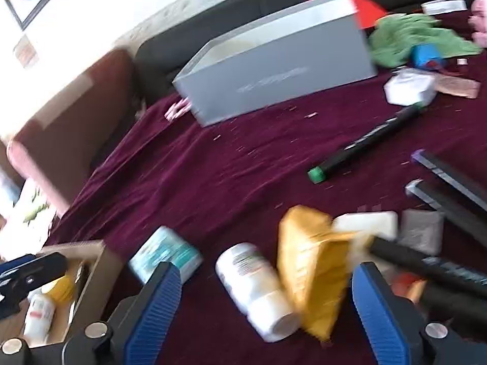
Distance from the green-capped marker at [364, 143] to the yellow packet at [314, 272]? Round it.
0.16 meters

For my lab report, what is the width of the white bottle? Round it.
0.04 meters

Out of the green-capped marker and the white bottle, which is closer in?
the white bottle

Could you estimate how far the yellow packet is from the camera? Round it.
0.17 meters

